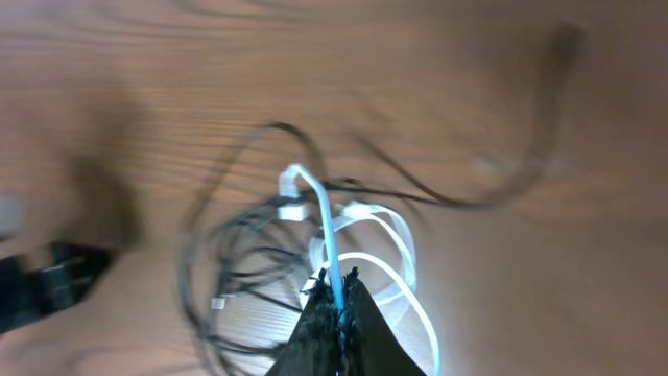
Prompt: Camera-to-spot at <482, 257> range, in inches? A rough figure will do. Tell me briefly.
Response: About 12 inches.

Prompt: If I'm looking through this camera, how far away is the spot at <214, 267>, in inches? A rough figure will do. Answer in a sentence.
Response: It's about 15 inches away.

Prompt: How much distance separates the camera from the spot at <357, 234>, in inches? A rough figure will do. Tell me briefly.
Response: Maybe 14 inches.

